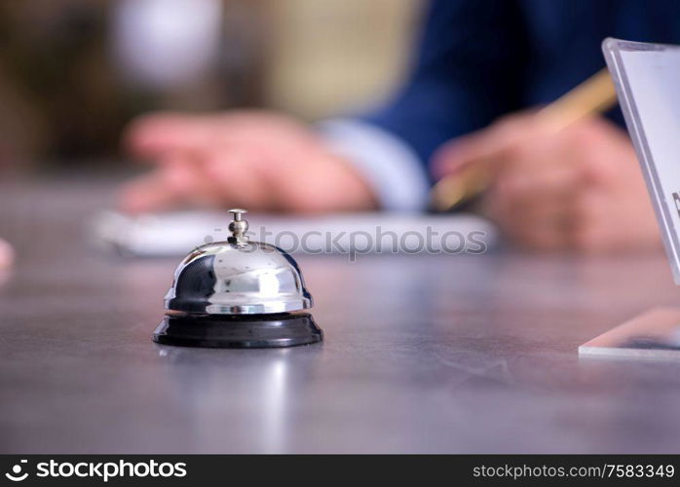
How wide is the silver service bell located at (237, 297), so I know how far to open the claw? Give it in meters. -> 0.073
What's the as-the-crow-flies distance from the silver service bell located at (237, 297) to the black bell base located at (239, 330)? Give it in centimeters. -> 1.7
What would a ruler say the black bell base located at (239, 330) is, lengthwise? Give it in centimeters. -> 8.3
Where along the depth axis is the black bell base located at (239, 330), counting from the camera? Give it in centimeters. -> 82.5
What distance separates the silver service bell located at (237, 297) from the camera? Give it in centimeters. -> 82.1
